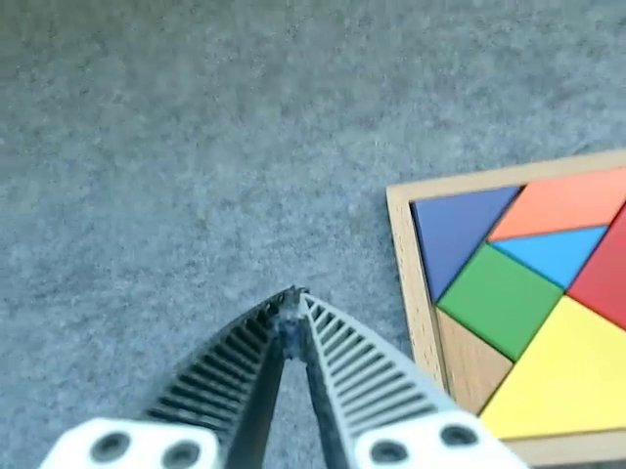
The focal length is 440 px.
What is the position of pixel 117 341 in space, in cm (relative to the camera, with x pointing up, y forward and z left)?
(-4.9, 20.4, 9.0)

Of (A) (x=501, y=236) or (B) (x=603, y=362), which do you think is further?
(A) (x=501, y=236)

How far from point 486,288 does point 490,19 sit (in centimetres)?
16.0

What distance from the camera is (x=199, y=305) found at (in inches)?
8.08

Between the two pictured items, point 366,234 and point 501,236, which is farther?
point 366,234

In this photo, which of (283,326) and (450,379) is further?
(450,379)

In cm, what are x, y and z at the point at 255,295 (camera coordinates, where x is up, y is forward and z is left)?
(-2.7, 20.3, 2.6)

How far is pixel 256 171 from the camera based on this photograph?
23.1 centimetres

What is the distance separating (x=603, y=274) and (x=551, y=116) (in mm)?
84

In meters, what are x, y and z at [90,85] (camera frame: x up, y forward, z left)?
(0.094, 0.277, 0.139)

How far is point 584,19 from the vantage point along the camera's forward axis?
235 millimetres

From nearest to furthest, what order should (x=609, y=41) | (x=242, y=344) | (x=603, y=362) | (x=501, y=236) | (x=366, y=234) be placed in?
(x=242, y=344) → (x=603, y=362) → (x=501, y=236) → (x=366, y=234) → (x=609, y=41)

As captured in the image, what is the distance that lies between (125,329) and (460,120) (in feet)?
0.628

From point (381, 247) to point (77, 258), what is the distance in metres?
0.154

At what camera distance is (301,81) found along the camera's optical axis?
0.251m

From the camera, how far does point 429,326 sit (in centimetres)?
17.8

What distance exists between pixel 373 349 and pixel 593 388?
108 mm

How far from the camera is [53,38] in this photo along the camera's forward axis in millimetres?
302

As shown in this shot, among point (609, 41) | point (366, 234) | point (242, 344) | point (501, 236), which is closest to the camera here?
point (242, 344)

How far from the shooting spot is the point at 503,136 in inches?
8.48

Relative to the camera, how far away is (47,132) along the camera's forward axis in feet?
0.876

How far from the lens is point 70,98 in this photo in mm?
276
